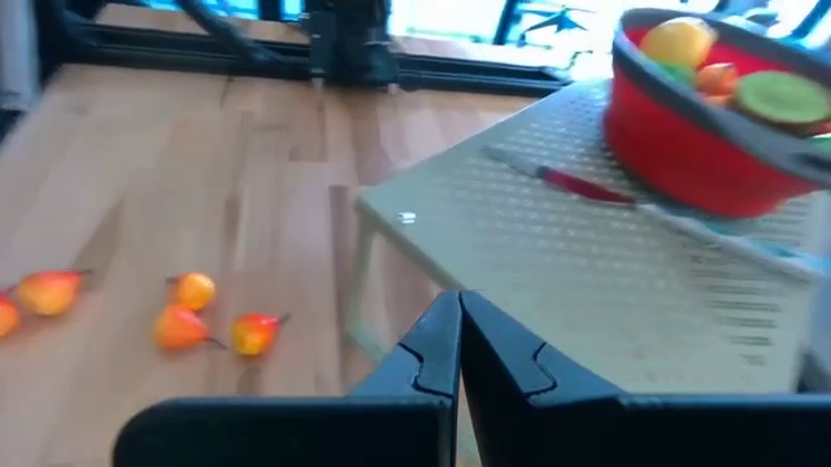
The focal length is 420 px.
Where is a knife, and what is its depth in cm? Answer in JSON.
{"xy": [800, 265], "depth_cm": 26.2}
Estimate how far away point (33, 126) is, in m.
0.437
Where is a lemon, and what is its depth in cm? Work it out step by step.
Location: (677, 43)
Endpoints: (645, 36), (711, 45)
Size in the image = √((711 - 645)² + (45 - 36)²) = 67 px
Real size ≈ 4.8 cm
Depth = focal length · real size / size in the image = 420 · 4.8 / 67 = 30.1 cm
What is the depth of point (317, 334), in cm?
34.2
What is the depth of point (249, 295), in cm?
35.4
